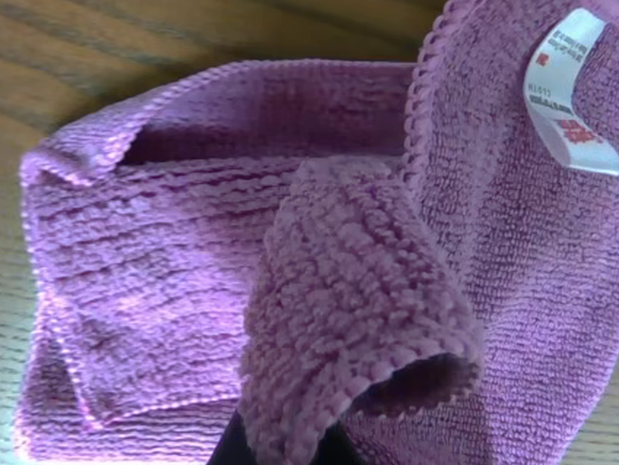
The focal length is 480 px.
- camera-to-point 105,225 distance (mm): 125
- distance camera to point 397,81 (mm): 142
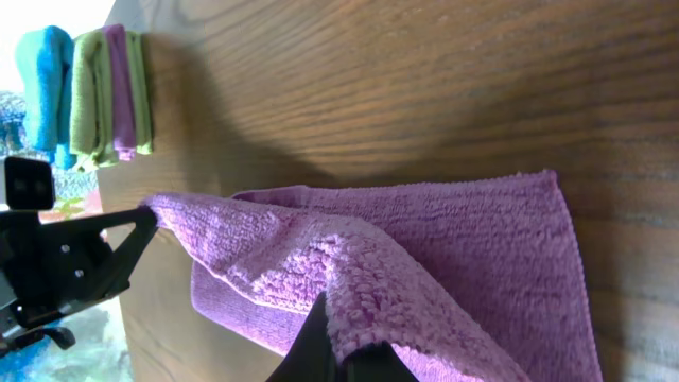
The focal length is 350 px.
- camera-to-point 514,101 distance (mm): 130
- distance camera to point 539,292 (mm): 128
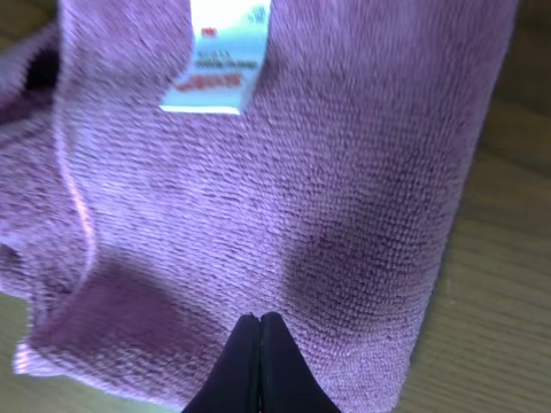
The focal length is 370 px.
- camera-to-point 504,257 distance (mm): 122
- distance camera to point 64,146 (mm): 106
